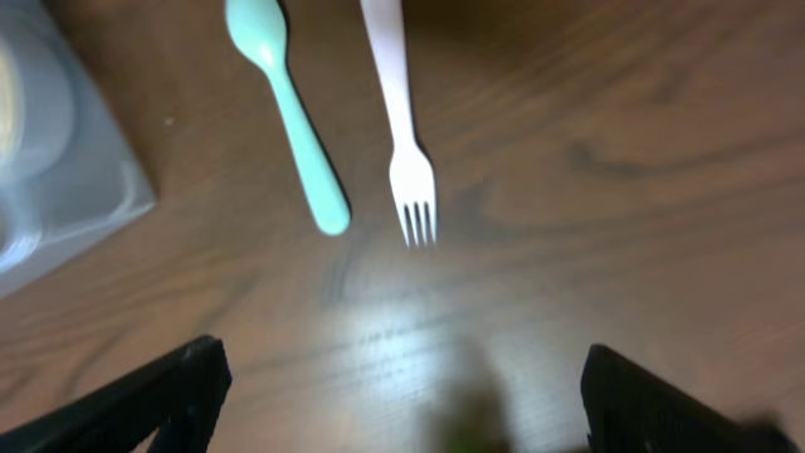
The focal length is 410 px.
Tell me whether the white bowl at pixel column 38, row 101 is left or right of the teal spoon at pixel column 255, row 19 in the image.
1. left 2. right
1
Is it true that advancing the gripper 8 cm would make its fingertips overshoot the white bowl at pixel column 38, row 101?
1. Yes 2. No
2
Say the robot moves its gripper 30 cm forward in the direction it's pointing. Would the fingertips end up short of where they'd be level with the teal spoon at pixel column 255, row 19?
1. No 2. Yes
1
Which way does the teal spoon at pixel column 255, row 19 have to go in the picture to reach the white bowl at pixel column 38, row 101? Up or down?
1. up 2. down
2
